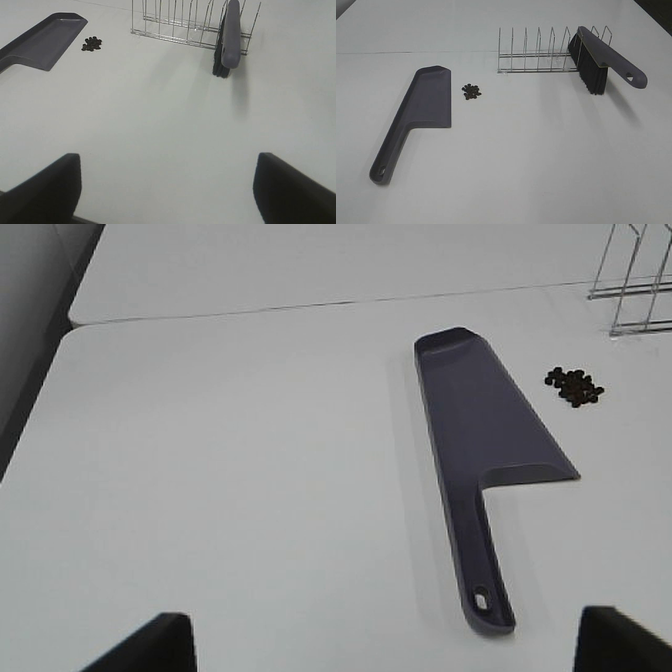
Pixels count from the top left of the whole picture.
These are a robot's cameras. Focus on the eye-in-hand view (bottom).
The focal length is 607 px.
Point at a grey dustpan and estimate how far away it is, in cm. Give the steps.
Position in the image: (484, 434)
Edges: (440, 489), (571, 464)
Size in pixels = sqrt((571 - 440)^2 + (489 - 464)^2) = 133 px
True size ≈ 11.4 cm
Distance = focal length * true size / size in pixels = 607 * 11.4 / 133 = 52.0 cm
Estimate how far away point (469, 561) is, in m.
0.44
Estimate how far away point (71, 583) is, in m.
0.45
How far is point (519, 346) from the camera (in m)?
0.64
